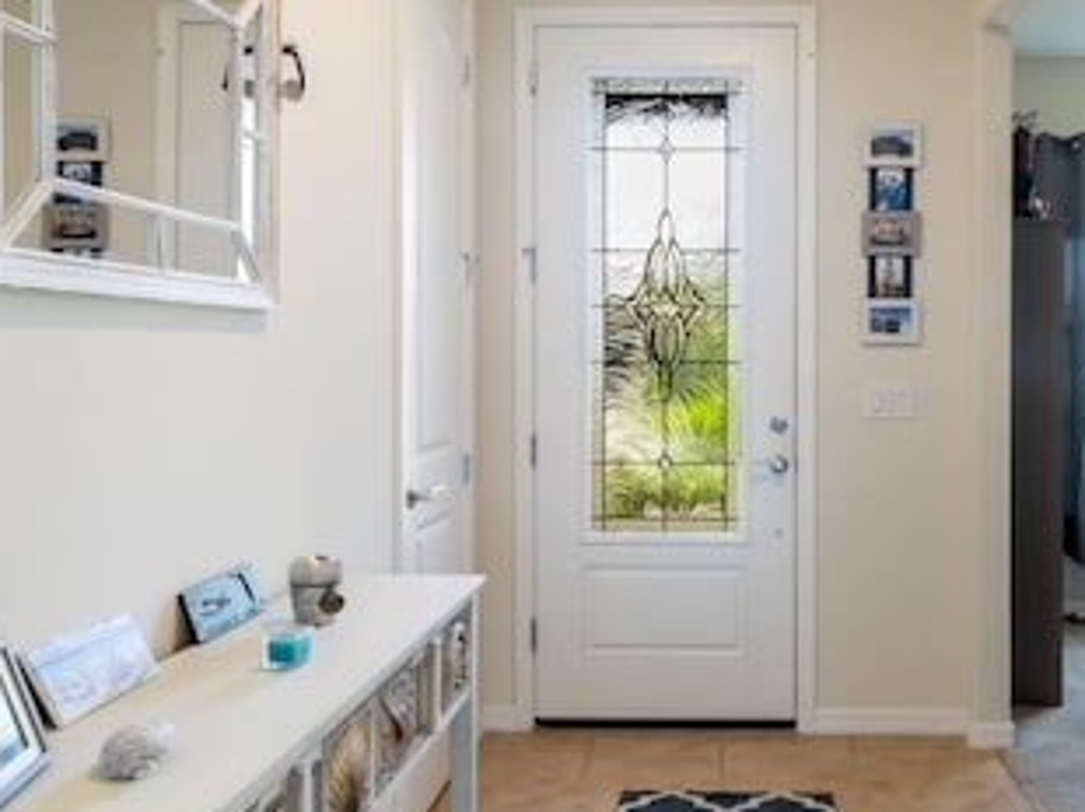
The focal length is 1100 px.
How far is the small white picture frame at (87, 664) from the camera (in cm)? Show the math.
Edge pixels: (33, 694), (148, 641)
Physical span ≈ 15.2 cm
Span in pixels = √((148 − 33)² + (694 − 641)²) = 127 px
Depth = focal length × physical span / span in pixels = 1100 × 15.2 / 127 = 131.7 cm
